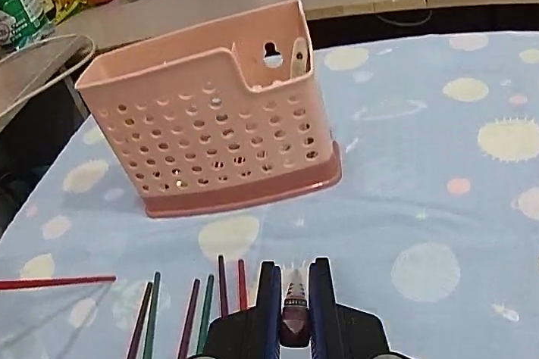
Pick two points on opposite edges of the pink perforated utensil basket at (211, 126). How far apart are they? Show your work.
Actual size ≈ 15.9 cm
Opposite edges: (184, 28), (233, 208)
Size in pixels = √((233 − 184)² + (208 − 28)²) = 187 px
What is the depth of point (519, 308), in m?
0.26
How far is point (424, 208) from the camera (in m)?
0.35
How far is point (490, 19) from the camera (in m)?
0.62
